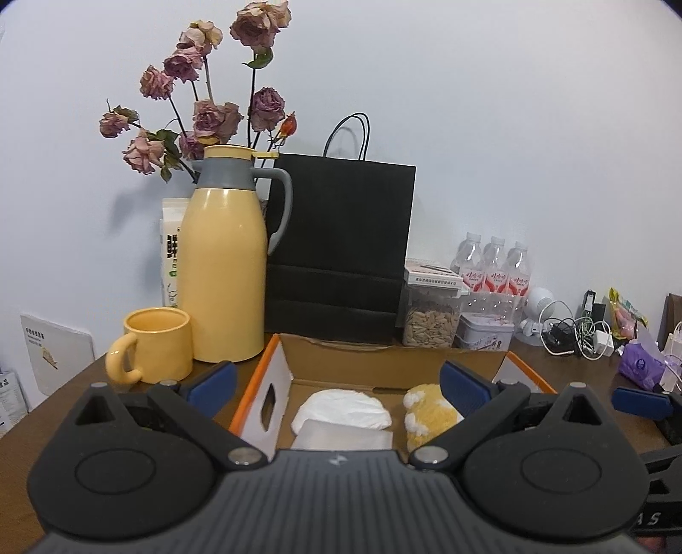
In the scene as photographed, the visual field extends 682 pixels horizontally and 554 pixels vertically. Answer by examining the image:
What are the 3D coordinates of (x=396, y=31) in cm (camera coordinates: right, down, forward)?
(13.0, -57.6, 54.7)

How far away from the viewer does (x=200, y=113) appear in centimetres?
40.0

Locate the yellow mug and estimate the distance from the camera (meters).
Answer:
(155, 351), 0.343 meters

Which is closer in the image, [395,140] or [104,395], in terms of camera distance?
[104,395]

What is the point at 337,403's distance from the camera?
35.4 centimetres

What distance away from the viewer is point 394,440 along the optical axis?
319 mm

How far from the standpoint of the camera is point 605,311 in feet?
2.062

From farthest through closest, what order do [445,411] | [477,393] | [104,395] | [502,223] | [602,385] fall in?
[502,223]
[602,385]
[445,411]
[477,393]
[104,395]

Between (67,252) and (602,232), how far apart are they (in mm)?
1509

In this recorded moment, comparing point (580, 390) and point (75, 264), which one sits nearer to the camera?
point (580, 390)

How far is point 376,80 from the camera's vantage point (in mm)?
581

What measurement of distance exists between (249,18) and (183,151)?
263 mm

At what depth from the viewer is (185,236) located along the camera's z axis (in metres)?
0.404

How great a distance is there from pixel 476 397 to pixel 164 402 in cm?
10.6

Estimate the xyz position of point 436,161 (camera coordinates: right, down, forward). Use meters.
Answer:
(0.208, -0.263, 0.622)

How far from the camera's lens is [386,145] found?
61.7cm

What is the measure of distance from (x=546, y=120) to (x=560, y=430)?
82.5 centimetres

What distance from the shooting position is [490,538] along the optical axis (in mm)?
34
